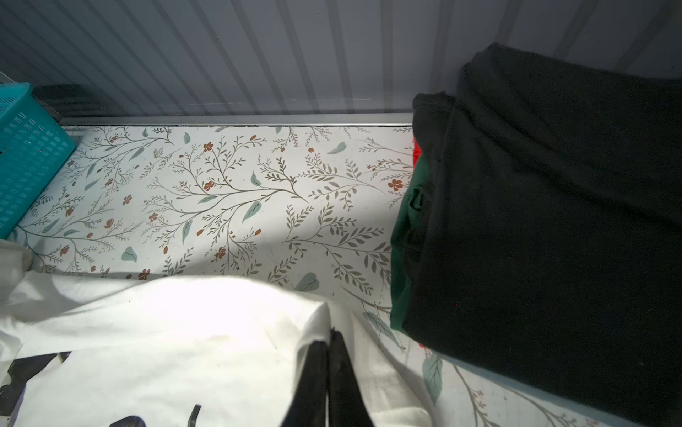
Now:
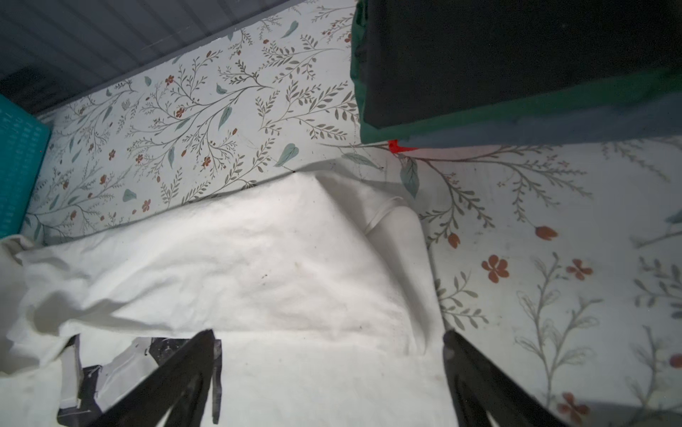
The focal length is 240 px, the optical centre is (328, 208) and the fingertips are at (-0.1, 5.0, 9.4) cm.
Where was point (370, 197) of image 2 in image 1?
[390, 382]
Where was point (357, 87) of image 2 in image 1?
[395, 254]
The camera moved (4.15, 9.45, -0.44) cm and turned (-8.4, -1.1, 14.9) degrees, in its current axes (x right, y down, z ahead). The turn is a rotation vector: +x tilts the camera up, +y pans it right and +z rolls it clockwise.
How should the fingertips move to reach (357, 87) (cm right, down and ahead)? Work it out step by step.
Same point in image 1: (395, 254)
Lens distortion: small, but non-square pixels can throw off triangulation
Depth by eye ≈ 21.7 cm
Right of the camera ≈ 2.6 cm
Down from the camera ≈ -10.3 cm
Offset = (right, down, depth) - fingertips = (2.6, -10.3, 21.7) - (-0.1, 5.0, 9.4) = (2.7, -15.3, 12.3) cm
Between the fingers? no
